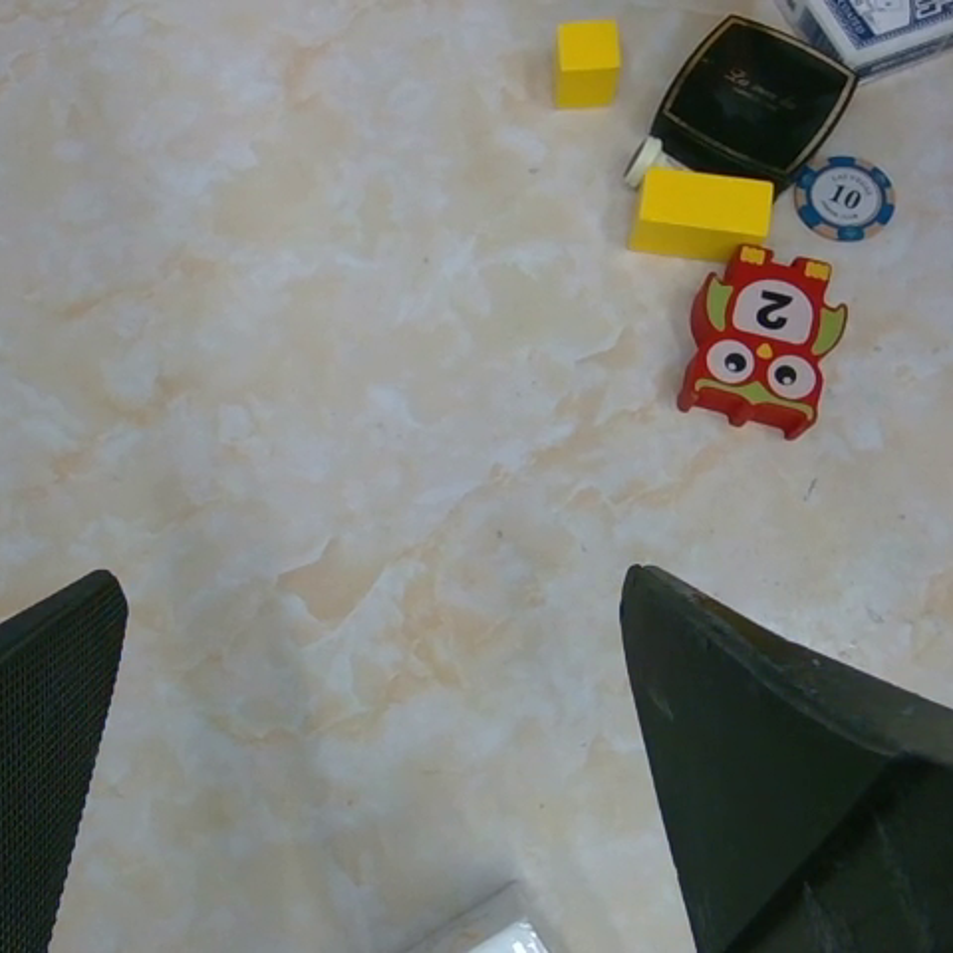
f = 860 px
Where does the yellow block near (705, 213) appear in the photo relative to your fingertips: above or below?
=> above
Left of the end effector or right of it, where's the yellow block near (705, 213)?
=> right
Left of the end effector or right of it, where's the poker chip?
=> right
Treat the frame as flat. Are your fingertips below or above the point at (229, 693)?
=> above
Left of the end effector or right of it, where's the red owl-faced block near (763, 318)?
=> right
